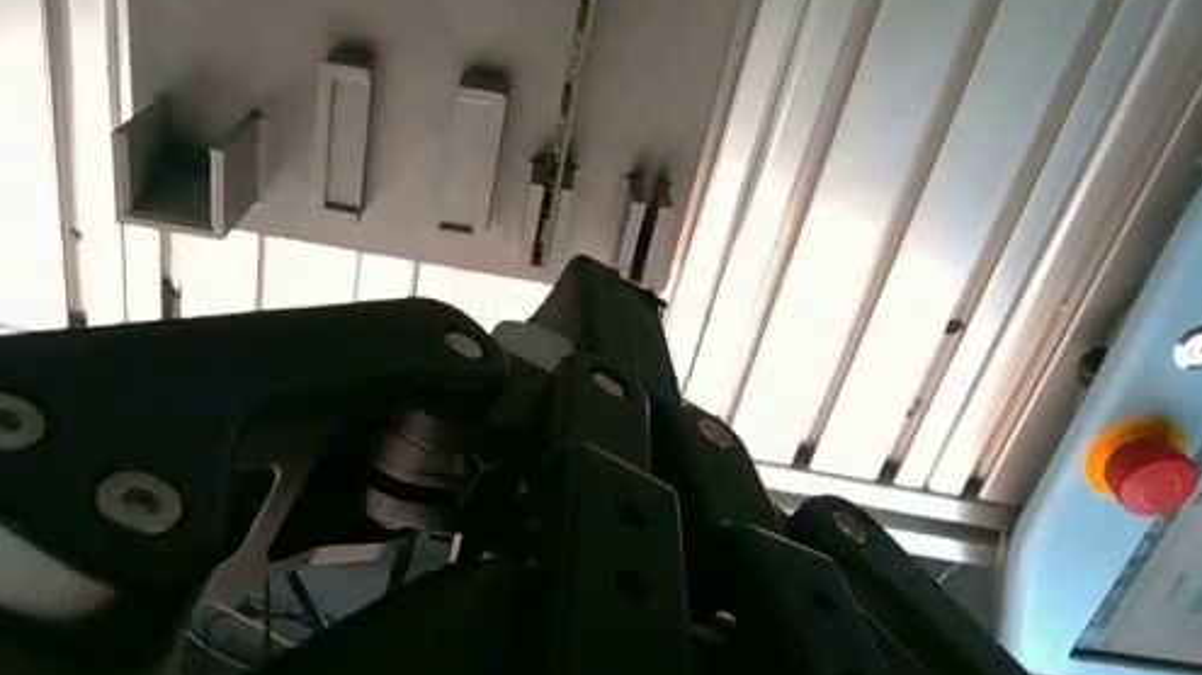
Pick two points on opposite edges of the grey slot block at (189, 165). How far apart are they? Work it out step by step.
True size ≈ 4.9 cm
Endpoints: (115, 156), (259, 175)
Apparent size = sqrt((259 - 115)^2 + (175 - 156)^2) = 145 px
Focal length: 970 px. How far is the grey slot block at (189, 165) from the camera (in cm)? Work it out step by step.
Distance from the camera = focal length * true size / apparent size = 970 * 4.9 / 145 = 32.8 cm
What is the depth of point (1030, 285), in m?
0.379
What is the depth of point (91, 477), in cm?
7.5
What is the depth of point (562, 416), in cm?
11.5
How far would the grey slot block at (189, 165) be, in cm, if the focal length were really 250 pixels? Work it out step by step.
Distance from the camera = focal length * true size / apparent size = 250 * 4.9 / 145 = 8.4 cm
